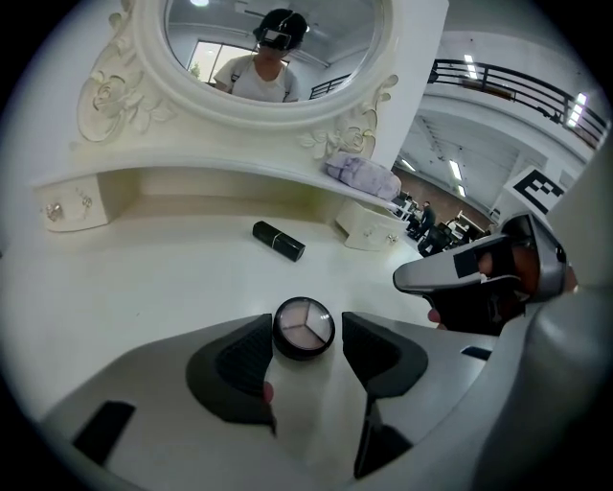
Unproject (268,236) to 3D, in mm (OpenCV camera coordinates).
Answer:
(-50, -11, 182)

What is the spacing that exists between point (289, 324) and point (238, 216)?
0.619ft

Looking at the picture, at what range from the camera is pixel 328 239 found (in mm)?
257

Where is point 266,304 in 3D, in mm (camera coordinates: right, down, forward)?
(-37, 55, 125)

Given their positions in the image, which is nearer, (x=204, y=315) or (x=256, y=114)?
(x=204, y=315)

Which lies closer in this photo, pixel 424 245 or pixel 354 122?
pixel 354 122

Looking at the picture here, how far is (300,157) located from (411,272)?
0.292 metres

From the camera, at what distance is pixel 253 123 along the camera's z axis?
0.636 ft

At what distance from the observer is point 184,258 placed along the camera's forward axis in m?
0.127

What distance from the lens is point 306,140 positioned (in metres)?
0.263

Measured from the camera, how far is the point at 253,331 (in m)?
0.071

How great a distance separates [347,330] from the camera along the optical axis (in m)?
0.087

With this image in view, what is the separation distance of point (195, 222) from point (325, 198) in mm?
242

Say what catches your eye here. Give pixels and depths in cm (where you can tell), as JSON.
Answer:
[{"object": "round black compact", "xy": [304, 327], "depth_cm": 9.8}, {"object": "black lipstick tube", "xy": [278, 241], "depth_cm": 17.8}, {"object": "oval mirror", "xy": [273, 48]}, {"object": "matching small drawer", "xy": [67, 207]}]

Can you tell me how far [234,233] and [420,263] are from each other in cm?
21.6

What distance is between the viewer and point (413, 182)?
3.875 metres

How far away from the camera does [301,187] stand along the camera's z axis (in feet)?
1.026

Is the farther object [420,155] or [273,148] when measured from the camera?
[420,155]
